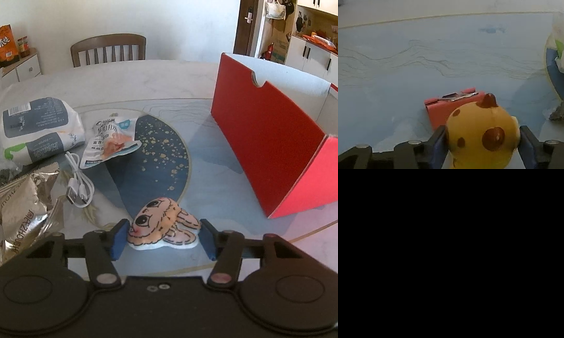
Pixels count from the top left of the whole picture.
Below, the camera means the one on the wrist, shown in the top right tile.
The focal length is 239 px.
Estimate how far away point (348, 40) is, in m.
0.285
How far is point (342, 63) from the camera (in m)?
0.255
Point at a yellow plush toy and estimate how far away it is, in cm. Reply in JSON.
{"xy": [482, 136], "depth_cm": 12.0}
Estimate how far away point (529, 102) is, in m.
0.236
